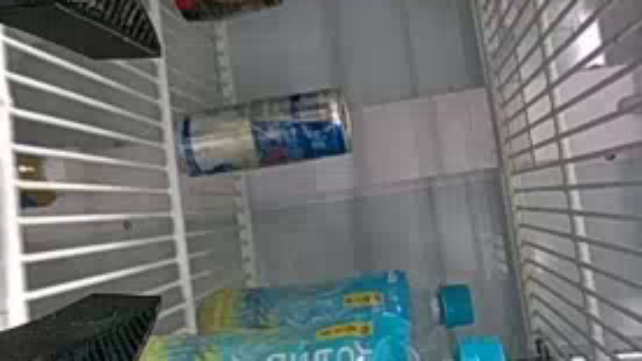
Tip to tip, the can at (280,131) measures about 12.9 centimeters.
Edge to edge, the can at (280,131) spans 4.9 centimeters.
